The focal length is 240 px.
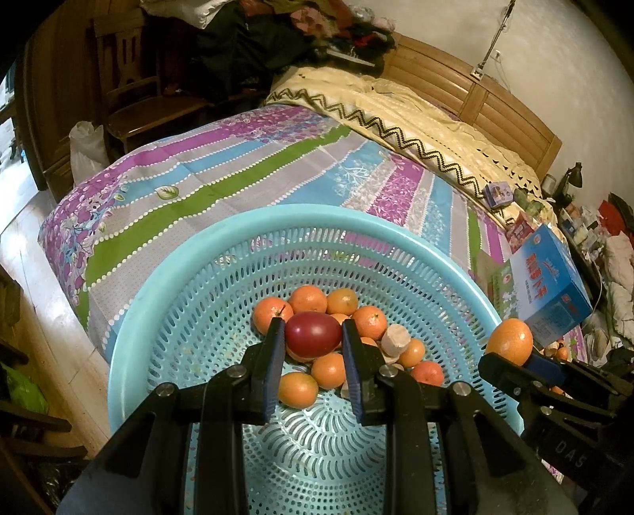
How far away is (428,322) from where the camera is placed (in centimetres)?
27.8

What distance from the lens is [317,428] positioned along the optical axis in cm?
19.7

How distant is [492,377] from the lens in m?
0.11

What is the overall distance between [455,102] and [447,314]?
5.514 ft

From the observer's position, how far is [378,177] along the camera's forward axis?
0.54 meters

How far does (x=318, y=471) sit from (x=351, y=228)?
250 mm

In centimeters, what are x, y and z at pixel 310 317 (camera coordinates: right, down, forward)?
(-0.3, 2.6, 11.6)

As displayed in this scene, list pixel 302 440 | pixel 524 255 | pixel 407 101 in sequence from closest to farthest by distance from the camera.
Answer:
pixel 302 440
pixel 524 255
pixel 407 101

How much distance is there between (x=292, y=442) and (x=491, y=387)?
8.40 inches

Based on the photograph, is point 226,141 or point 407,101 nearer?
point 226,141

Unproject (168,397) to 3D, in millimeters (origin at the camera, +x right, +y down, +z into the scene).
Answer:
(-47, 42, 58)

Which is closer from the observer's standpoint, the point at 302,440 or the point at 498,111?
the point at 302,440

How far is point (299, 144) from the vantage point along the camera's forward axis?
1.715 ft

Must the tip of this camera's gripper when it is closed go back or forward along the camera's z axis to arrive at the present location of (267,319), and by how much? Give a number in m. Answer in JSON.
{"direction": "forward", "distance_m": 0.097}

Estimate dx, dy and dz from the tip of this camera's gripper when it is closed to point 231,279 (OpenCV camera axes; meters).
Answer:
(-0.077, -0.021, 0.080)

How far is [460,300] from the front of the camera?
0.804 ft

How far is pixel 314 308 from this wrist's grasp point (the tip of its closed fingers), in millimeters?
123

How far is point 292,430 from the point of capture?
190mm

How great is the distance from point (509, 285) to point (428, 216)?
247 mm

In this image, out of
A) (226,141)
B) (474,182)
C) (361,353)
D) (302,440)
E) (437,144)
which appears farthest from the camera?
(437,144)

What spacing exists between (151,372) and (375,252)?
0.24 meters

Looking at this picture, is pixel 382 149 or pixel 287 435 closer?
pixel 287 435

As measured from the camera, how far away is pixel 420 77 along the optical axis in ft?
3.91

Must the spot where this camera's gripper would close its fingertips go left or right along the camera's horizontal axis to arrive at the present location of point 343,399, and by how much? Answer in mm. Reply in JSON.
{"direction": "right", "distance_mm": 27}

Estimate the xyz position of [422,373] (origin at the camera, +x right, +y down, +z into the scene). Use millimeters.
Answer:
(119, 122, 236)

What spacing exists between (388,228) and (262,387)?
0.23 meters

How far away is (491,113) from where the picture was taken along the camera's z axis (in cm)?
109.6
